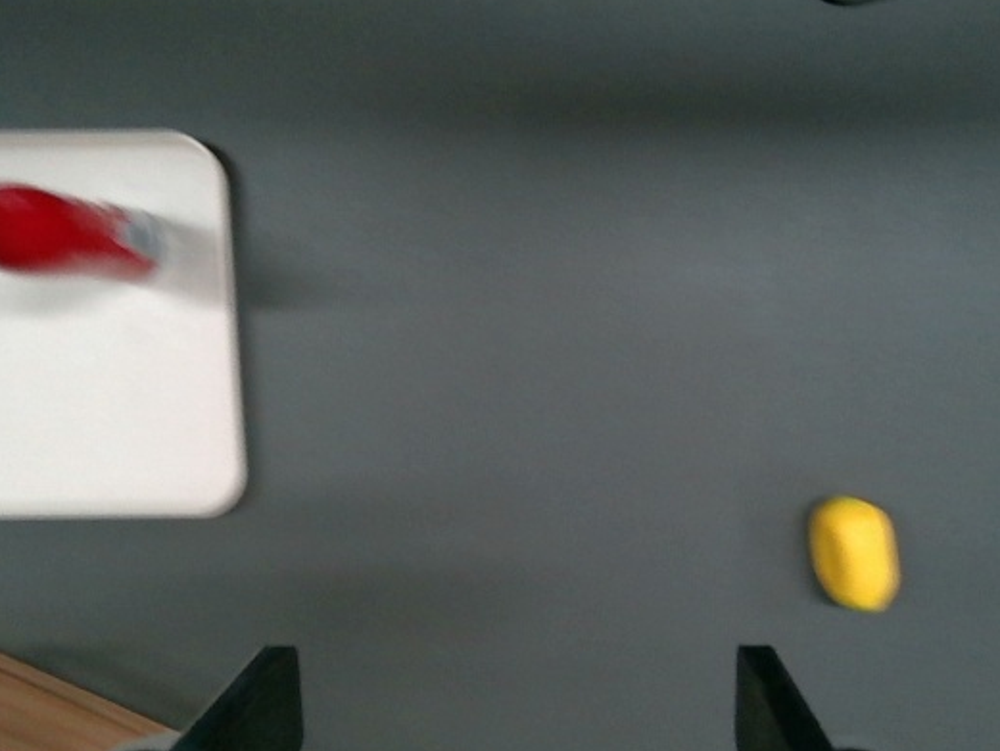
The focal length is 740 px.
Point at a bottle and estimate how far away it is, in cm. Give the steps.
Position in the image: (20, 227)
Opposite edges: (43, 271), (47, 190)
Apparent size = √((47 - 43)² + (271 - 190)²) = 81 px
Actual size ≈ 4.4 cm
Depth = focal length · actual size / apparent size = 740 · 4.4 / 81 = 40.2 cm
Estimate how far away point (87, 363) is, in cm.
51.6
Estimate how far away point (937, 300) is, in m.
0.524
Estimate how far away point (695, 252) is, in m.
0.517
